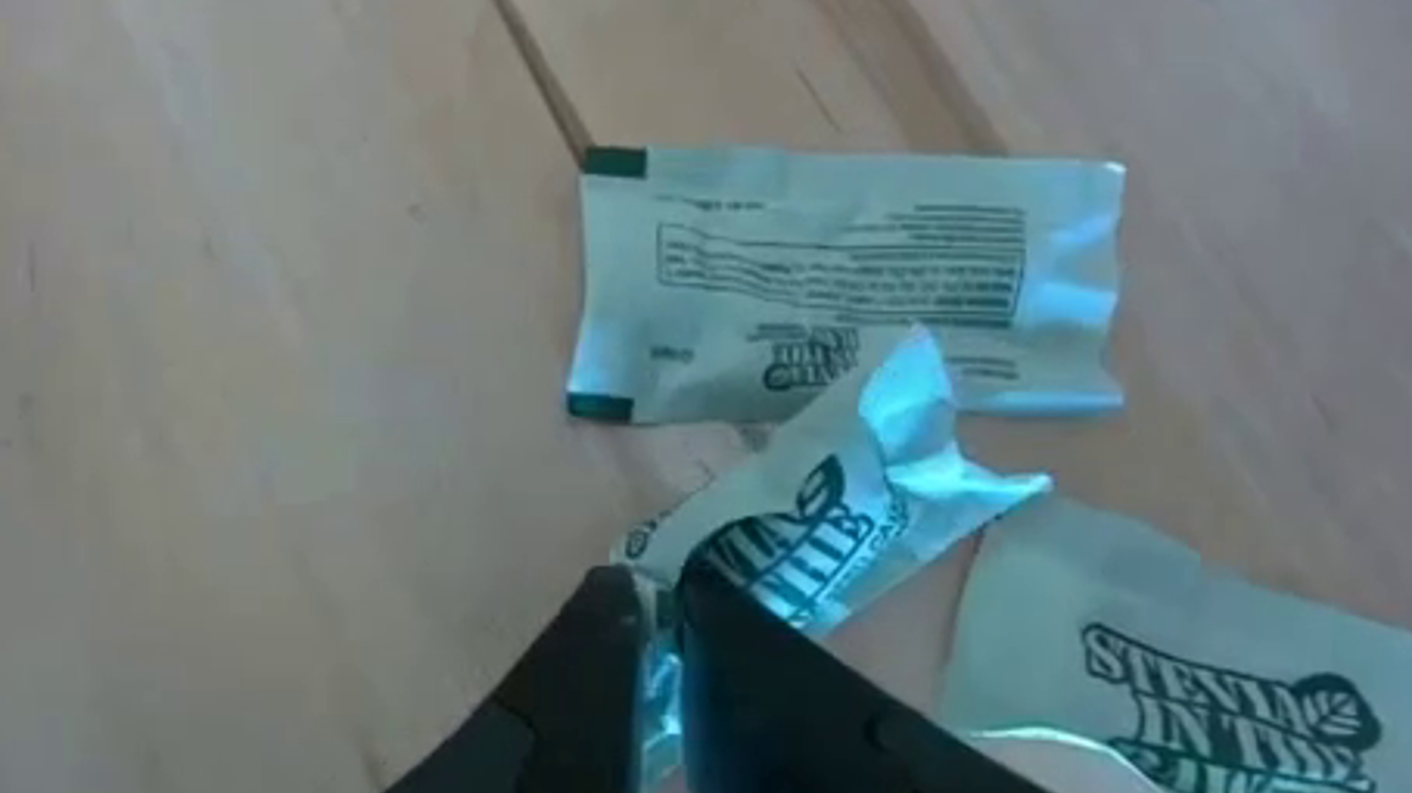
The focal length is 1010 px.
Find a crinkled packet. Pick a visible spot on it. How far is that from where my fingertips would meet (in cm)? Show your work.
Where the fingertips would meet: pixel (662, 614), depth ≈ 11.0 cm
Crinkled packet: pixel (769, 253), depth ≈ 11.2 cm
Forward = object depth - fingertip depth = 11.2 - 11.0 = 0.2 cm
Right of the fingertips ≈ 1.2 cm
Down from the fingertips ≈ -4.0 cm
Distance = √(forward² + right² + down²) = √(0.2² + 1.2² + (-4.0)²) = 4.2 cm
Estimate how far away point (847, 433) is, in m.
0.101
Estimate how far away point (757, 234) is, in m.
0.112
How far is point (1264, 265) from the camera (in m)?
0.116
